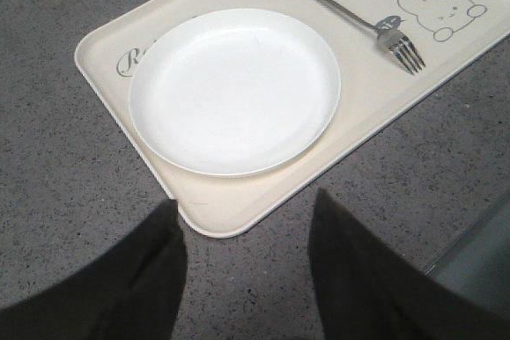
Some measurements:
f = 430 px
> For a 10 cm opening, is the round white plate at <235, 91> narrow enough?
No.
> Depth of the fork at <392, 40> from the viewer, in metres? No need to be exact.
About 0.39 m.
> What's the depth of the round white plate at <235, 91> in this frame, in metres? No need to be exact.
About 0.39 m.
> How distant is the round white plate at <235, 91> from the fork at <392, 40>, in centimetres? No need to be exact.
About 15 cm.
